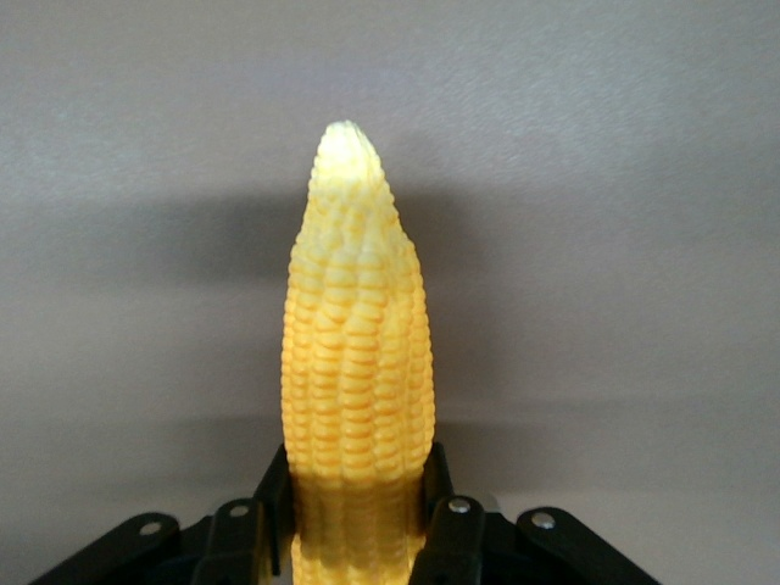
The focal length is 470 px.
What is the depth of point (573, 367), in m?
0.16
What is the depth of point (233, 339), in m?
0.17
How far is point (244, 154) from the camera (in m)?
0.15
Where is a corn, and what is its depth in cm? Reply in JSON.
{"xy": [356, 346], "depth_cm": 12.0}
